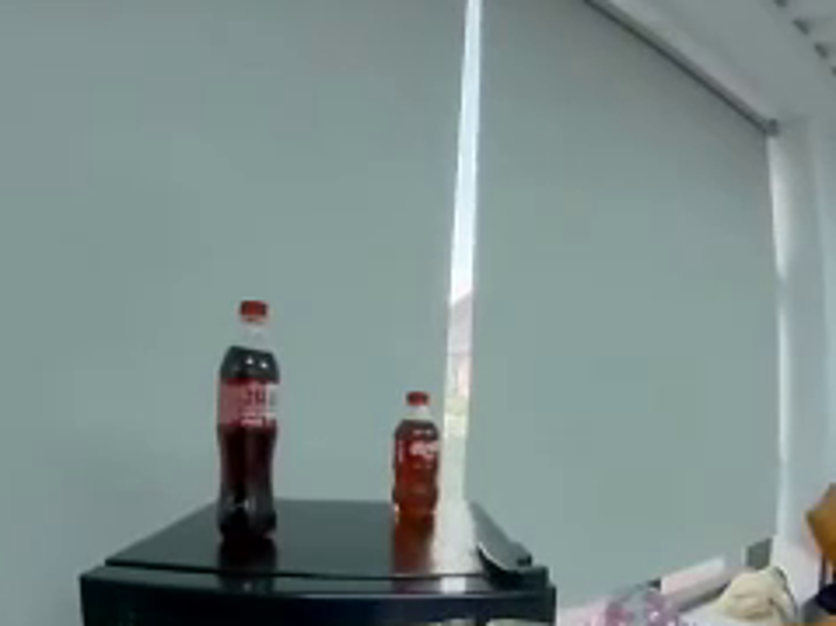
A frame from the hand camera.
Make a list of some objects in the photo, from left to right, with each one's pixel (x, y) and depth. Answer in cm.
1. red cola bottle: [250, 372]; 48.2 cm
2. red cola bottle: [418, 438]; 64.6 cm

